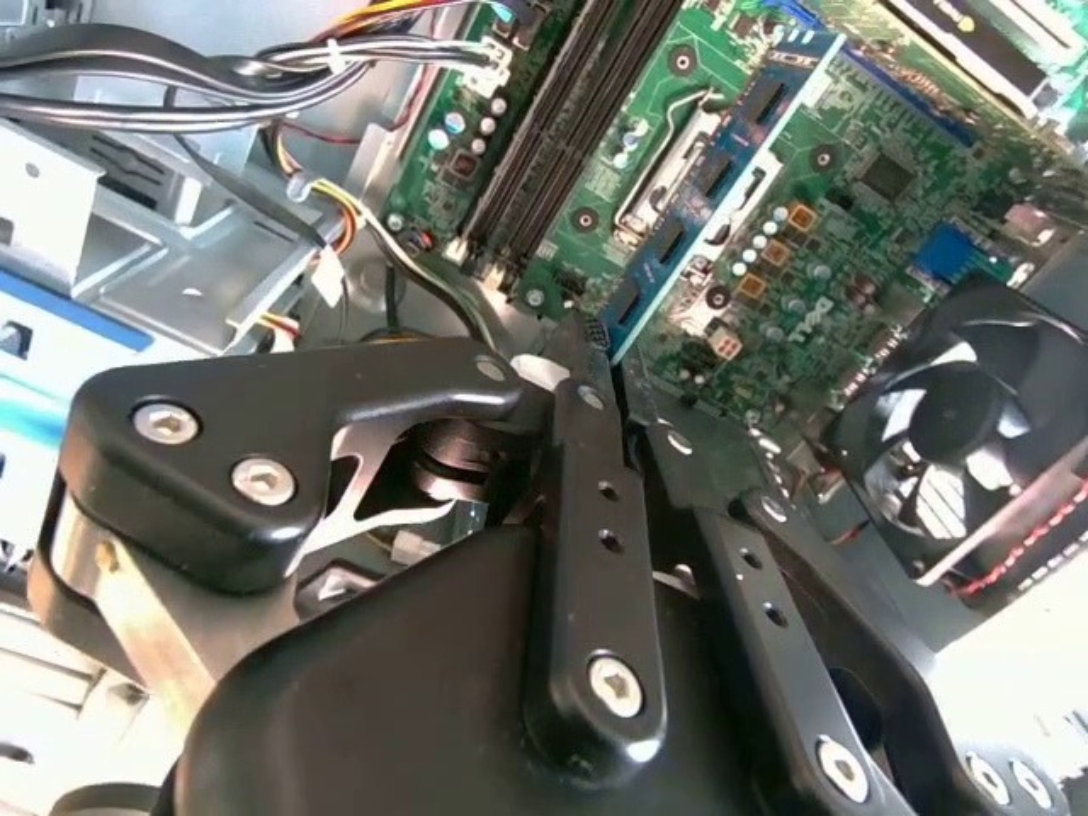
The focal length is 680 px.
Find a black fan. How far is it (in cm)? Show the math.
Pixel: (971, 425)
Edge pixels: (861, 500), (1067, 324)
Span in the image = √((1067 - 861)² + (500 - 324)²) = 271 px
Actual span ≈ 9.3 cm
Distance from the camera = focal length × actual span / span in the image = 680 × 9.3 / 271 = 23.3 cm
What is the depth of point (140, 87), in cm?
20.6
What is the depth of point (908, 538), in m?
0.235
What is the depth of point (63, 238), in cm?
15.9
